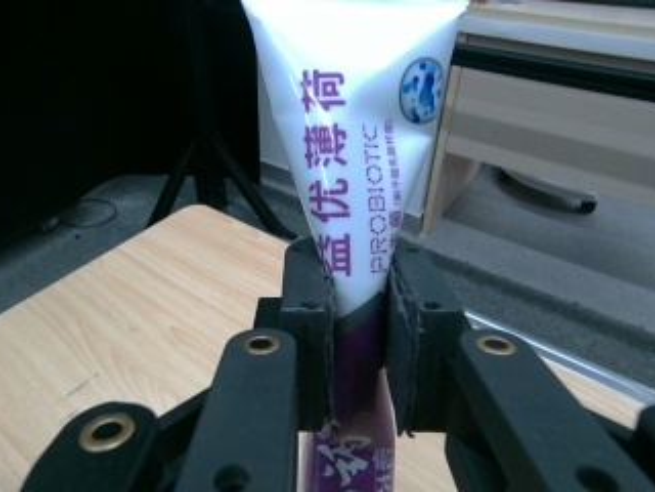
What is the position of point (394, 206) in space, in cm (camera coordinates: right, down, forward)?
(1.3, -0.8, 8.6)

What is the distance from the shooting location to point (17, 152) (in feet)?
4.304

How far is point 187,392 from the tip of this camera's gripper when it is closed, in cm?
32.9

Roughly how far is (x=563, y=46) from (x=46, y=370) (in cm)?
119.6

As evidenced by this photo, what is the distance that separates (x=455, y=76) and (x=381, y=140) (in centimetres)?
132.4

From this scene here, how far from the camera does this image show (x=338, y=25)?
0.077 metres

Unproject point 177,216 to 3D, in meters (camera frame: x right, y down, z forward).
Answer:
(-0.206, -0.041, 0.602)

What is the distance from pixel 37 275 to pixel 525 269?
1573 millimetres

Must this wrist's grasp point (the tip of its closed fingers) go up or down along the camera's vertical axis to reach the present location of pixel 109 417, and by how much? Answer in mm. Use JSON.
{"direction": "down", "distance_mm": 16}

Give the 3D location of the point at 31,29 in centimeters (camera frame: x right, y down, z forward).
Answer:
(-83.6, -61.0, 121.8)

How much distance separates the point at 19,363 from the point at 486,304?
1.206 metres

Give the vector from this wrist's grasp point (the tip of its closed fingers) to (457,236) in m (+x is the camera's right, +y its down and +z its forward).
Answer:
(0.454, -0.039, 1.480)

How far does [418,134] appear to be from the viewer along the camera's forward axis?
0.085 meters

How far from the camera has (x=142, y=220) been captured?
1652 mm

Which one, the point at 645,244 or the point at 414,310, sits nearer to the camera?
the point at 414,310

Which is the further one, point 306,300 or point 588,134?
point 588,134

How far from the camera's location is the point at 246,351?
0.068 m

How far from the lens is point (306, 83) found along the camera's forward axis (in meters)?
0.078

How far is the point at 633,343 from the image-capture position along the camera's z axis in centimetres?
123.4

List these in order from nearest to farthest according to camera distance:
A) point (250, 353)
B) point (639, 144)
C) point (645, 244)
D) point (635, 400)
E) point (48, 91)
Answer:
point (250, 353)
point (635, 400)
point (639, 144)
point (48, 91)
point (645, 244)

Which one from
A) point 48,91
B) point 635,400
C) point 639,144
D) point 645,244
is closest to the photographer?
point 635,400

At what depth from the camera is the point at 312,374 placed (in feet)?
0.254

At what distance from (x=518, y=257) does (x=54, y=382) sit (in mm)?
1431

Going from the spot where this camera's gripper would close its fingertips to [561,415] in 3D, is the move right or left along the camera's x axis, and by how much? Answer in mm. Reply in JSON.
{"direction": "right", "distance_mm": 24}

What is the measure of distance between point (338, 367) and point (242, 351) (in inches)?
1.13

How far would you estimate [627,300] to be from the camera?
1363 mm

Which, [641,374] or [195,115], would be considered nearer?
[641,374]
